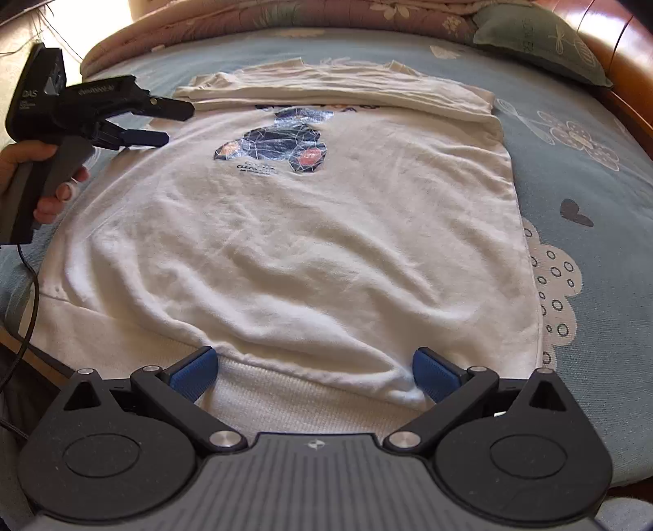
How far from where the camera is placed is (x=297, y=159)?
24.2cm

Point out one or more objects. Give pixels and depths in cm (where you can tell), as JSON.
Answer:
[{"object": "bed", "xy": [580, 172]}, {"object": "black cable", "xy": [35, 291]}, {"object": "white sweatshirt", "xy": [310, 245], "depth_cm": 18.7}, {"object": "ribbed hem", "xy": [286, 392], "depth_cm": 13.8}]

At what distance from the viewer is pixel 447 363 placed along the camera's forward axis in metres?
0.103

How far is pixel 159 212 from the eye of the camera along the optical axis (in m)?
0.213

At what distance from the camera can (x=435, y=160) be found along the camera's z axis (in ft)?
0.761

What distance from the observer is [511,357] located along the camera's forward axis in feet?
0.451

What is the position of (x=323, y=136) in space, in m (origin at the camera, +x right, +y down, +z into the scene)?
(0.007, -0.133, 0.258)

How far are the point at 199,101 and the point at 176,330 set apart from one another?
13.50 inches

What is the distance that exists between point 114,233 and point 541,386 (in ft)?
0.920

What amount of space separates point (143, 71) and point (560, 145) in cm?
91.5

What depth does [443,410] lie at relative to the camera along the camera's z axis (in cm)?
6.6

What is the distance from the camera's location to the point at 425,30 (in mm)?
612

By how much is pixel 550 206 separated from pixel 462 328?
0.549 feet

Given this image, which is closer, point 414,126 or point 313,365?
point 313,365

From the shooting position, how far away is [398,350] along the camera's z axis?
14.6cm

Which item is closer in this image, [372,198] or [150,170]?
[372,198]

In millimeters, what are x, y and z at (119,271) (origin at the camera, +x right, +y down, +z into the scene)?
(-137, -6, 181)

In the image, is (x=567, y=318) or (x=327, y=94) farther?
(x=327, y=94)
